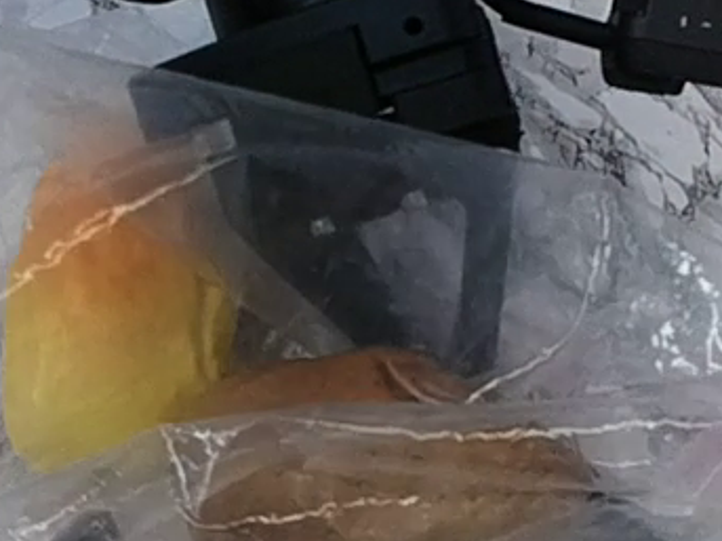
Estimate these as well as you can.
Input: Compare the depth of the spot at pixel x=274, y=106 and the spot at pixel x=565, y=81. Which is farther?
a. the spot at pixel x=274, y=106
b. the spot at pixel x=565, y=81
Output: b. the spot at pixel x=565, y=81
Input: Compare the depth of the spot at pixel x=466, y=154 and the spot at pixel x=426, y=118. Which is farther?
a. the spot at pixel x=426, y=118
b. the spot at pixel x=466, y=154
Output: b. the spot at pixel x=466, y=154
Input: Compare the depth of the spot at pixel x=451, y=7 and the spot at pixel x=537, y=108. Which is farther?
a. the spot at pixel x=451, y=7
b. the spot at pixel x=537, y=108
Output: b. the spot at pixel x=537, y=108
